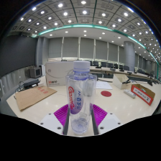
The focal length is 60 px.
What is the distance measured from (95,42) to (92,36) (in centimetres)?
91.9

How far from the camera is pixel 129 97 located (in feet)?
1.257

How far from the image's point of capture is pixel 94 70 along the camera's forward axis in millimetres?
1839

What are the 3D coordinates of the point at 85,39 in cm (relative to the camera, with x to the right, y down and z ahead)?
(37.1, -356.7, 461.6)

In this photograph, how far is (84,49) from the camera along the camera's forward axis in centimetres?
491.3

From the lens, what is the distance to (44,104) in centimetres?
29.9

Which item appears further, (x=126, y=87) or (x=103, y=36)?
(x=103, y=36)

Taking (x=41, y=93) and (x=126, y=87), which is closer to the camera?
(x=41, y=93)

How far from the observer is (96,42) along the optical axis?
15.756ft

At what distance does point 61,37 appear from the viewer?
433.3 centimetres

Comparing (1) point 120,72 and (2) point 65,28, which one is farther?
(2) point 65,28

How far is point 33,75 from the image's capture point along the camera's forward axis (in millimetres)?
3043

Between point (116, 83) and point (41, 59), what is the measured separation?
16.007 ft

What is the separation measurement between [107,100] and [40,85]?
0.581 meters

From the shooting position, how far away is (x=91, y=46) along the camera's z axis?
4880 mm

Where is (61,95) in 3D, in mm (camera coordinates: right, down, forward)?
(-137, 106, 419)

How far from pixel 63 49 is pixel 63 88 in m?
5.145
